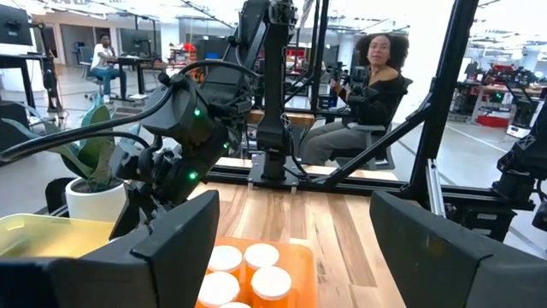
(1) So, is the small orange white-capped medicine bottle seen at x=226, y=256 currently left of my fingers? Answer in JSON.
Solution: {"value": true}
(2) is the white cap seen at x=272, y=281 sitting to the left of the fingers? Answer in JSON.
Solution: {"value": true}
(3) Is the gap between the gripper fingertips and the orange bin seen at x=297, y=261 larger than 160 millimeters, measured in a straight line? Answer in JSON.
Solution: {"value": true}
